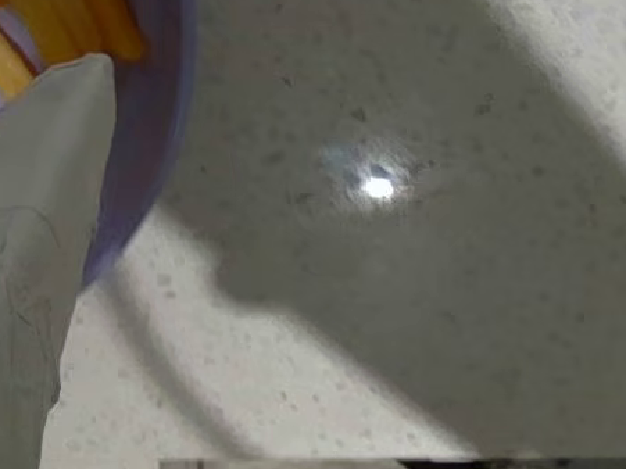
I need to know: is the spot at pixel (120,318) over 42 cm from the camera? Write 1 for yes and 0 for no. 0
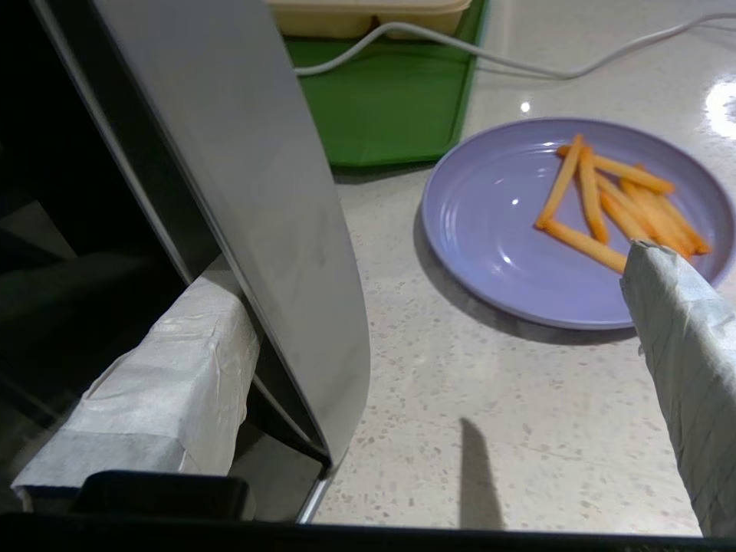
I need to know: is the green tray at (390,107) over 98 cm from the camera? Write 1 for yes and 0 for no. 0
